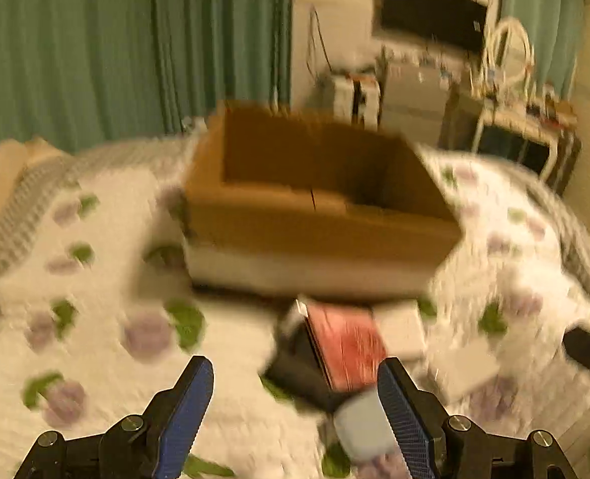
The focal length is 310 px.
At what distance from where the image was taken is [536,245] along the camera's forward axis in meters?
0.316

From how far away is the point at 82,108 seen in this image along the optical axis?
107.0 centimetres

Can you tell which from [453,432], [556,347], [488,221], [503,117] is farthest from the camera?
[503,117]

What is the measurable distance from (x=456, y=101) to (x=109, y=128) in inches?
82.37

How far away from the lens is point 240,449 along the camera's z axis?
162mm

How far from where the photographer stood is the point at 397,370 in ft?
0.310

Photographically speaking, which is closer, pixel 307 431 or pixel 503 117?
pixel 307 431

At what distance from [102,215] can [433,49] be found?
2143 millimetres

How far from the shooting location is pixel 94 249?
0.303 meters

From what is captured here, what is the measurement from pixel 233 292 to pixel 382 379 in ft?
0.565

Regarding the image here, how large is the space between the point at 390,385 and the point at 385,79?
174.6 centimetres

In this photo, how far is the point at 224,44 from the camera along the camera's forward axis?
68.86 inches

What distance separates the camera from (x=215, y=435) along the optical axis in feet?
0.546

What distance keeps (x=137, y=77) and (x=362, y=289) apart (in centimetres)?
193.6

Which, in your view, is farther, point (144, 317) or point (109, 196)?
point (109, 196)

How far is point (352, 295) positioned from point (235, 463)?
157 millimetres

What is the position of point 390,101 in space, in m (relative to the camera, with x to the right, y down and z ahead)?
(0.528, -0.789, 1.563)

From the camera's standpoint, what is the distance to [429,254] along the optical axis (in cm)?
22.1

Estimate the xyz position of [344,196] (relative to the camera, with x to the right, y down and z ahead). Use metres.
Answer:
(0.063, -0.056, 0.395)

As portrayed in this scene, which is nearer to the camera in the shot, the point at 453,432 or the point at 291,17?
the point at 453,432

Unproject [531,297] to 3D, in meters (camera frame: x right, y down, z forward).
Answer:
(0.226, 0.046, 0.230)

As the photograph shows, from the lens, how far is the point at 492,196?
16.12 inches

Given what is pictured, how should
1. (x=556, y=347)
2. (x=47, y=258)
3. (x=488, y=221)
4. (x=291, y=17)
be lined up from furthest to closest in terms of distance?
(x=291, y=17) > (x=488, y=221) > (x=47, y=258) > (x=556, y=347)
